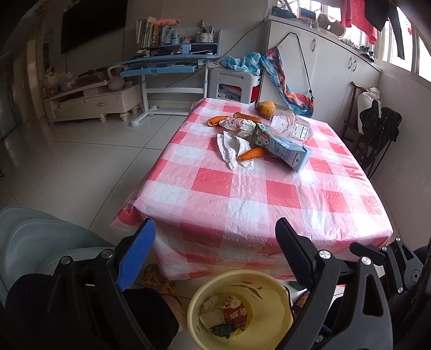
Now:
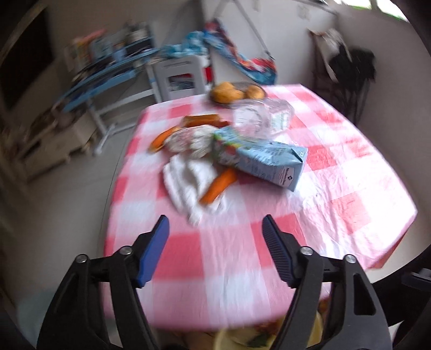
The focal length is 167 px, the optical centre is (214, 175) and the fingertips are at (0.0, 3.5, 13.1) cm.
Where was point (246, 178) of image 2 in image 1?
[269, 158]
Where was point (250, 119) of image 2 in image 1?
[281, 123]
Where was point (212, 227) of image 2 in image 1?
[241, 173]
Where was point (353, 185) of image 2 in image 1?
[340, 189]
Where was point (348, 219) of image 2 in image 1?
[331, 203]
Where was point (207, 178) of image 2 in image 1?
[245, 147]
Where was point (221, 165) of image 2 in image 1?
[256, 145]
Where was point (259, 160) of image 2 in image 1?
[281, 145]
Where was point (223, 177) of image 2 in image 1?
[256, 150]
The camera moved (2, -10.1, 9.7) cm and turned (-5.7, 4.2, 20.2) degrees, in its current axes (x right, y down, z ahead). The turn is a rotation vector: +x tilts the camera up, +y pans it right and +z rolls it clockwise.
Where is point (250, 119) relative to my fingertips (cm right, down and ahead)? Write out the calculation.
In image 1: (281, 123)
Lens distortion: too large to triangulate
Depth ~ 20.2 cm
Right of the camera ~ 4.6 cm
Down from the camera ~ -7.1 cm
From the fingertips = (right, down, depth) - fingertips = (4.6, -7.1, 20.2) - (0.0, 3.5, 13.1) = (4.6, -10.6, 7.1) cm
Would the fingertips close on that exact spot? no
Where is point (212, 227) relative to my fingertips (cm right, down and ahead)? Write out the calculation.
In image 1: (241, 173)
Lens distortion: small
Corrected for the turn = (241, 173) rotated by (5.7, -4.2, -20.2) degrees = (224, 150)
Shift in y = 150 - 227 = -77 px
Pixels from centre = 150 - 175 = -25 px
Depth = (focal length * move down - pixels from centre * move ahead) / shift = (167 * (-10.1) - (-25) * 9.7) / (-77) = (-1686.7 - (-242.5)) / (-77) = -1444.2 / (-77) = 18.8 cm
Right of the camera ~ -0.2 cm
Down from the camera ~ 6.1 cm
From the fingertips = (right, down, depth) - fingertips = (-0.2, 6.1, 18.8) - (0.0, 3.5, 13.1) = (-0.2, 2.6, 5.7) cm
Would the fingertips close on that exact spot? no
